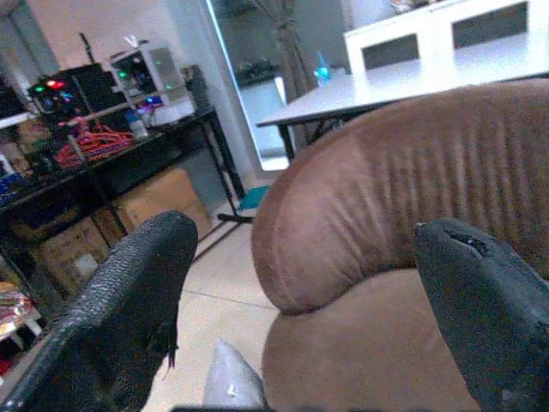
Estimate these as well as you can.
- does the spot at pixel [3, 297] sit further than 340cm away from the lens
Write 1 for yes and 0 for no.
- 0
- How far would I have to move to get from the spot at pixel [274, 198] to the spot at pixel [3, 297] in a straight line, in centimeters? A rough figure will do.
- 130cm
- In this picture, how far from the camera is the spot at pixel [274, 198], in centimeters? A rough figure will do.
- 80cm
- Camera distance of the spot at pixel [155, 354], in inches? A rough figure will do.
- 3in
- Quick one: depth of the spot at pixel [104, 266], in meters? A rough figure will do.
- 0.07m
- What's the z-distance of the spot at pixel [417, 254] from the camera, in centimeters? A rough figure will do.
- 10cm
